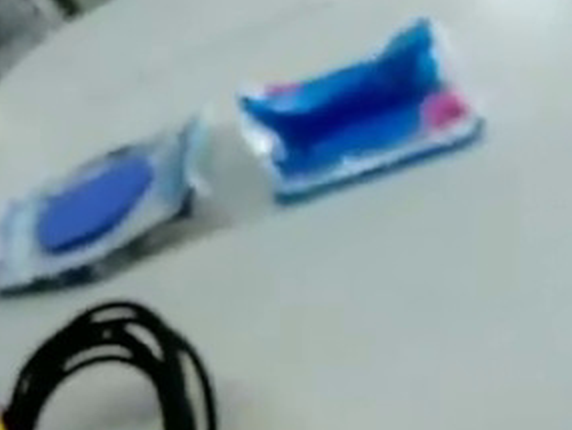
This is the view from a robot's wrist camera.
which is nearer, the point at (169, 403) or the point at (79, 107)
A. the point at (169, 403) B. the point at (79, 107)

A

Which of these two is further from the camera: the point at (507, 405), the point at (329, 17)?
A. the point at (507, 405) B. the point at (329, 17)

B

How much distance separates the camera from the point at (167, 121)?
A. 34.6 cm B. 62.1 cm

A

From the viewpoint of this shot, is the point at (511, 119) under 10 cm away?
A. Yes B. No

B

